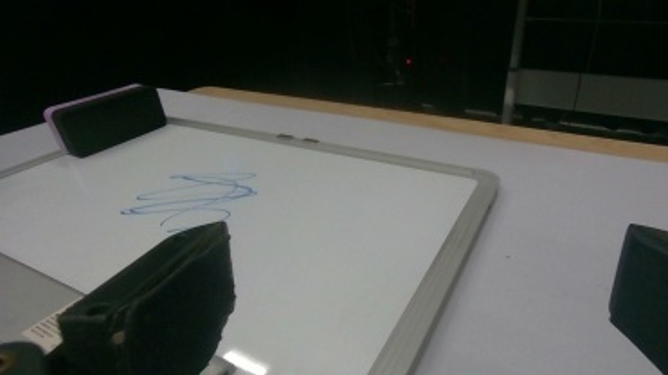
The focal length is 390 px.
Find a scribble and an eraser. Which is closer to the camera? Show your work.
Scribble: pixel (193, 195), depth: about 33.4 cm
Eraser: pixel (108, 116), depth: about 41.9 cm
Compare the depths: 33.4 < 41.9
Closer to the camera: scribble
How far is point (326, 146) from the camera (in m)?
0.403
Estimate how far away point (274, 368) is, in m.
0.191
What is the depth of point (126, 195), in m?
0.339
